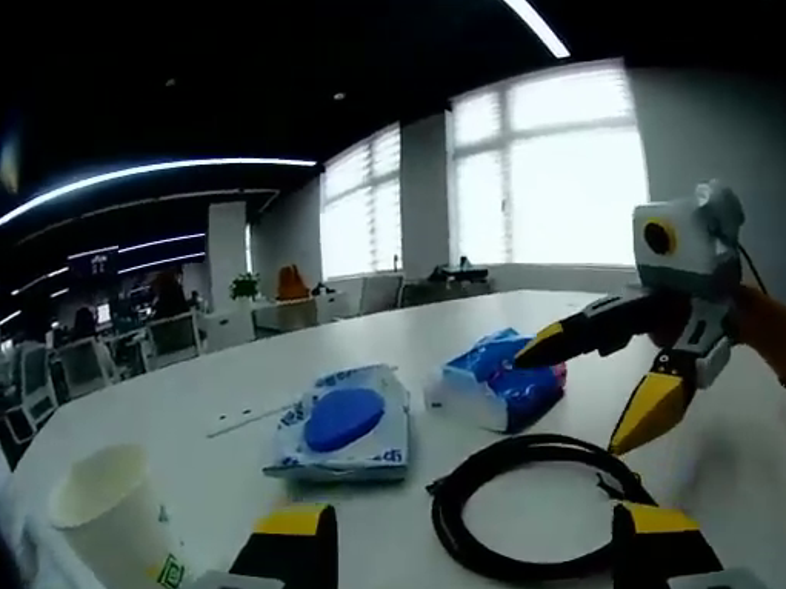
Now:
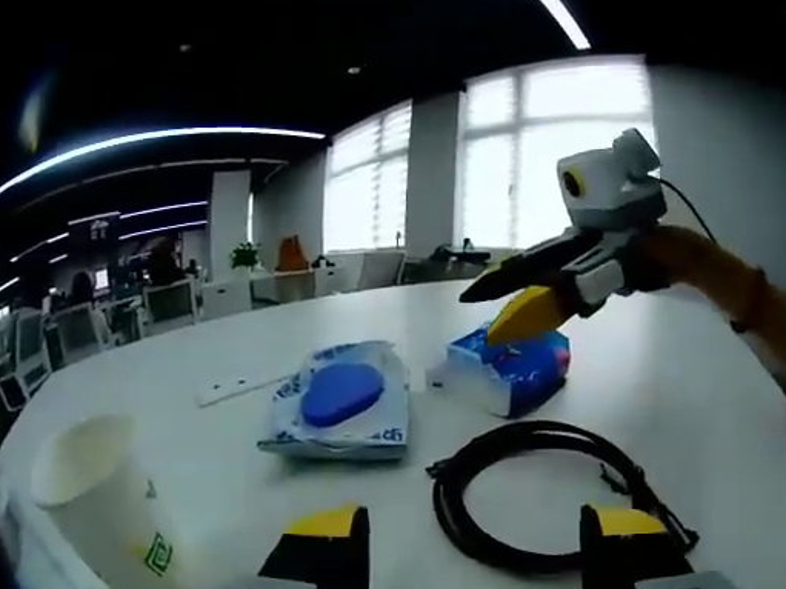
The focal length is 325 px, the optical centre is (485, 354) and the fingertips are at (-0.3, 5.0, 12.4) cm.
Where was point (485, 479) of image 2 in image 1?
[483, 494]
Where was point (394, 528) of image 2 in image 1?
[397, 546]
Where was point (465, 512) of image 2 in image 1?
[464, 528]
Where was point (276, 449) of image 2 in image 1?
[281, 474]
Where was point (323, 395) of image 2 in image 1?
[326, 421]
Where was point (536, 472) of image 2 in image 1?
[533, 485]
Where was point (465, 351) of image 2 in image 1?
[459, 371]
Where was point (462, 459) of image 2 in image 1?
[459, 475]
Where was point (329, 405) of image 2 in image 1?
[332, 430]
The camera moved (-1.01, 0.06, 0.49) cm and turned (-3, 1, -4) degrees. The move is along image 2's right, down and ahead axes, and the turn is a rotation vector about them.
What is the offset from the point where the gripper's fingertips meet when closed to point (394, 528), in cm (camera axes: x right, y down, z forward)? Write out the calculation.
Match in image 1: (397, 546)
Lens distortion: too large to triangulate
Depth ≈ 15.4 cm
Right of the camera ≈ -4.9 cm
Down from the camera ≈ 9.5 cm
Offset = (right, down, depth) - fingertips = (-4.9, 9.5, 15.4) - (-0.3, 5.0, 12.4) = (-4.6, 4.5, 3.0) cm
Is that point where the fingertips would close? no
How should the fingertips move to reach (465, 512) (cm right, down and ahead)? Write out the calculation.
Match in image 1: (464, 528)
Lens distortion: too large to triangulate
Depth ≈ 15.8 cm
Right of the camera ≈ -1.1 cm
Down from the camera ≈ 8.4 cm
Offset = (right, down, depth) - fingertips = (-1.1, 8.4, 15.8) - (-0.3, 5.0, 12.4) = (-0.8, 3.4, 3.4) cm
Is that point where the fingertips would close? no
